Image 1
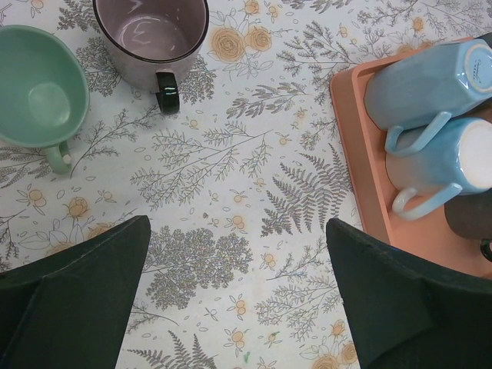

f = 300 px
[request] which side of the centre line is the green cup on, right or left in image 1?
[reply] Left.
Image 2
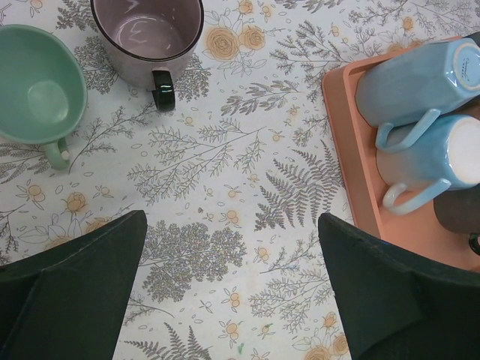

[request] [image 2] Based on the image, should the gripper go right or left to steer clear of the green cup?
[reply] Right.
